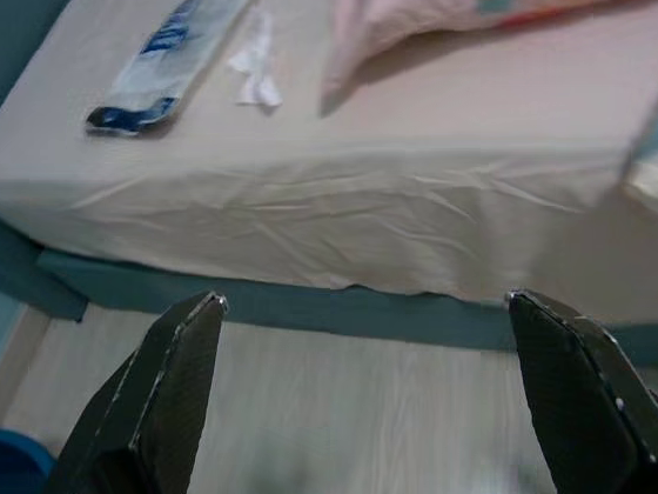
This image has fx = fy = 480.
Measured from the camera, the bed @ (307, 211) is five hundred eighteen millimetres away.
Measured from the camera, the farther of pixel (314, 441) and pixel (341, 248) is pixel (314, 441).
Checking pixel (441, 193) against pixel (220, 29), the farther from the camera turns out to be pixel (220, 29).
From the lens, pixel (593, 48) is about four hundred twenty-four millimetres away.
